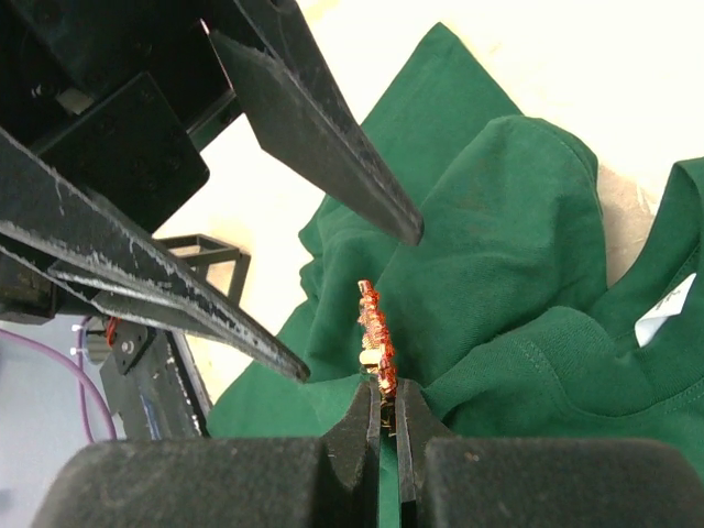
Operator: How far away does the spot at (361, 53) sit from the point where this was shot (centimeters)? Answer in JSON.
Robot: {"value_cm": 37.5}
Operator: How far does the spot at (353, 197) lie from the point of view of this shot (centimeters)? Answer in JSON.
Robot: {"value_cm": 15.6}
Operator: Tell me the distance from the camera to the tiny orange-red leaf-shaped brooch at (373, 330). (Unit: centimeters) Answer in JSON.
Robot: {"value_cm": 14.1}
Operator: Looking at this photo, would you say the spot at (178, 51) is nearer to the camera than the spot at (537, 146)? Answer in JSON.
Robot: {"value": true}
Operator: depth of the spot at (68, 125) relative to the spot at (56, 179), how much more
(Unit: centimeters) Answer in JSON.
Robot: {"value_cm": 2.4}
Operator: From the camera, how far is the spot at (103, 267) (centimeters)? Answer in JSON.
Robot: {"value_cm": 11.5}
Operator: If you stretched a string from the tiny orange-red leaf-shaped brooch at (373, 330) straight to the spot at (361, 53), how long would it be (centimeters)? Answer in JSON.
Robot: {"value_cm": 29.8}
